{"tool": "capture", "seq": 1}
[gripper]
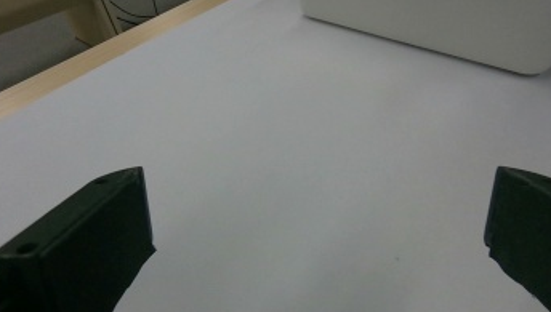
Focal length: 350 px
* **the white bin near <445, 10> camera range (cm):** 30.2
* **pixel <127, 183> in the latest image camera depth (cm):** 8.1
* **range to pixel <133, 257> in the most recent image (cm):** 8.3
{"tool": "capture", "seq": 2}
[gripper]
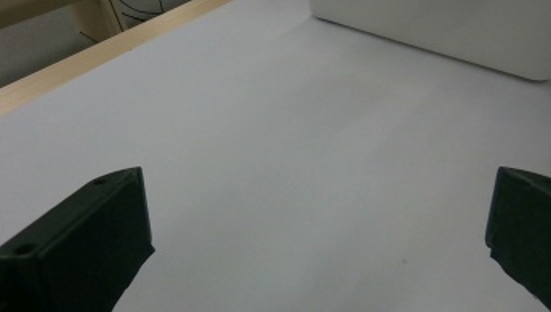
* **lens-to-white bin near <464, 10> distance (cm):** 29.5
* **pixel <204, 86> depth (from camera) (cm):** 33.6
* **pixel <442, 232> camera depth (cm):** 20.7
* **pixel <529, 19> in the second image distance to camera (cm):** 26.8
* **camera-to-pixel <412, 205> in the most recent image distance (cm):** 22.3
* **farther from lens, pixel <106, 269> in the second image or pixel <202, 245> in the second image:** pixel <202, 245> in the second image
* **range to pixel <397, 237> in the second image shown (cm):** 20.8
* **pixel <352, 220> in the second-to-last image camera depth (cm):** 21.8
